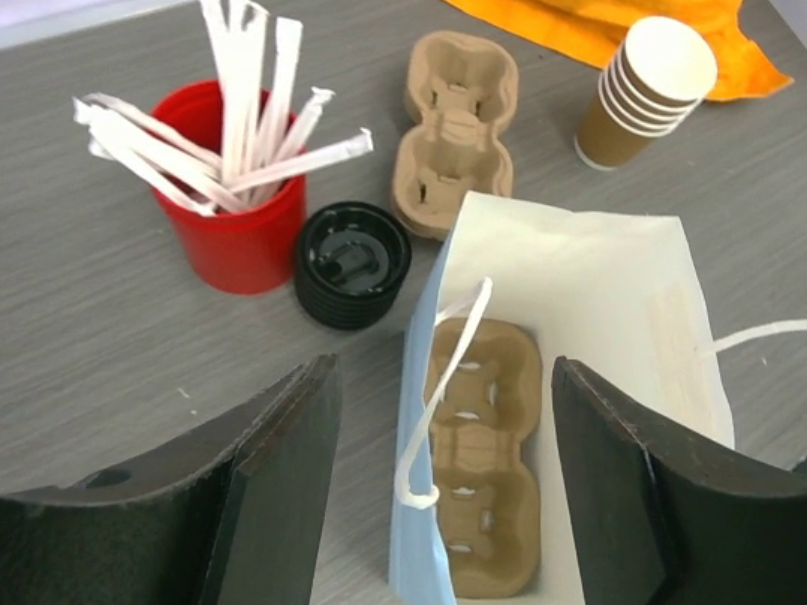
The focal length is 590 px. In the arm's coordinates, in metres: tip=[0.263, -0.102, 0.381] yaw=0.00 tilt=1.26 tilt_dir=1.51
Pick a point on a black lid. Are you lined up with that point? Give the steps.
Black lid: pixel (352, 252)
Where the gripper would land, going straight down: (363, 473)
Error right in the picture ≈ -0.021 m
Error up in the picture ≈ 0.168 m
Picture right, in the arm's axes = (cos(yaw), sin(yaw)) = (cos(0.00), sin(0.00)) = (1.000, 0.000)
Picture up, in the arm's axes = (-sin(yaw), cos(yaw)) = (0.000, 1.000)
Move = error right * picture right + error up * picture up = -0.021 * (1.000, 0.000) + 0.168 * (0.000, 1.000) = (-0.021, 0.168) m
New position = tip + move = (0.263, -0.102) + (-0.021, 0.168) = (0.242, 0.066) m
Distance to move = sqrt((-0.021)^2 + 0.168^2) = 0.169 m
Lined up (within 0.02 m)? 0.169 >= 0.02, so no
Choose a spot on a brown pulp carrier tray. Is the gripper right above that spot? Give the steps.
Brown pulp carrier tray: pixel (488, 412)
Where the gripper would land, going straight down: (363, 473)
Error right in the picture ≈ 0.106 m
Error up in the picture ≈ 0.052 m
Picture right, in the arm's axes = (cos(yaw), sin(yaw)) = (cos(0.00), sin(0.00)) = (1.000, 0.000)
Picture up, in the arm's axes = (-sin(yaw), cos(yaw)) = (0.000, 1.000)
Move = error right * picture right + error up * picture up = 0.106 * (1.000, 0.000) + 0.052 * (0.000, 1.000) = (0.106, 0.052) m
New position = tip + move = (0.263, -0.102) + (0.106, 0.052) = (0.369, -0.050) m
Distance to move = sqrt(0.106^2 + 0.052^2) = 0.118 m
Lined up (within 0.02 m)? 0.118 >= 0.02, so no
